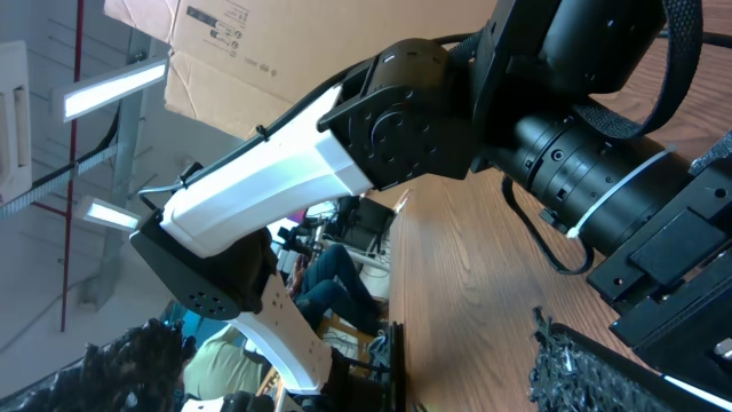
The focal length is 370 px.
[INFO] farther one between the point at (312,40) and the point at (40,159): The point at (40,159)
[INFO] the point at (98,230) distance to camera: 4.87 m
[INFO] 3D dist the point at (466,325) to the point at (47,199): 5.16 m
[INFO] the point at (466,325) z-depth: 0.49 m
[INFO] closer one (the point at (519,152), the point at (47,199)): The point at (519,152)
